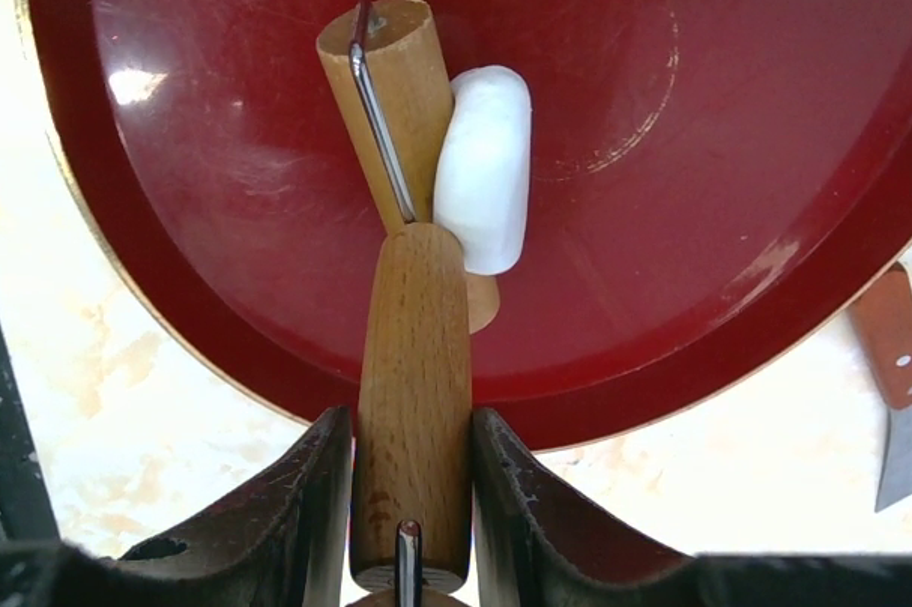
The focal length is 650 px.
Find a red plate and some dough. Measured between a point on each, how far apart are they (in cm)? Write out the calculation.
Red plate: at (723, 147), depth: about 23.9 cm
Dough: at (484, 164), depth: about 16.1 cm
Gap across the image: about 9.9 cm
Depth gap = 23.9 - 16.1 = 7.8 cm
Straight-line distance = sqrt(gap across the image^2 + depth gap^2) = sqrt(9.9^2 + 7.8^2) = 12.6 cm
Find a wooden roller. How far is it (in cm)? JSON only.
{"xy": [410, 344], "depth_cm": 14.2}
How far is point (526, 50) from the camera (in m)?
0.203
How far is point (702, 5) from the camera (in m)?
0.205
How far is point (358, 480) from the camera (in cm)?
12.7
